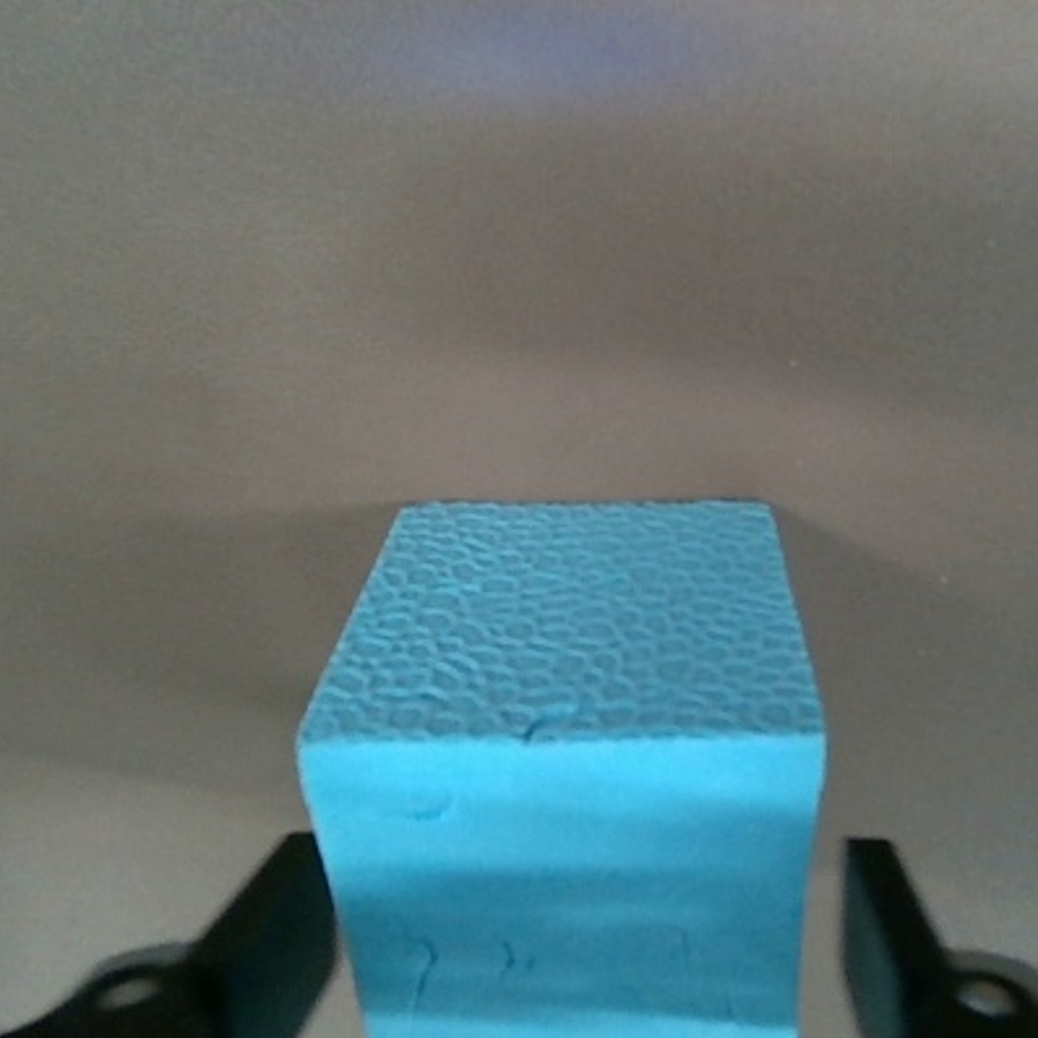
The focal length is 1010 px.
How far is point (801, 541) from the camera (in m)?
0.166
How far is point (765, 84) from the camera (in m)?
0.135
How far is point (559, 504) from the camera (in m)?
0.163
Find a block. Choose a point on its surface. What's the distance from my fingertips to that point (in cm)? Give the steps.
Where the fingertips would meet: pixel (597, 872), depth ~ 16.4 cm
Block: pixel (562, 741), depth ~ 11.2 cm
Forward = object depth - fingertip depth = 11.2 - 16.4 = -5.2 cm
Right of the fingertips ~ 0.0 cm
Down from the fingertips ~ -3.3 cm
Distance = sqrt(forward**2 + right**2 + down**2) = sqrt((-5.2)**2 + 0.0**2 + (-3.3)**2) = 6.2 cm
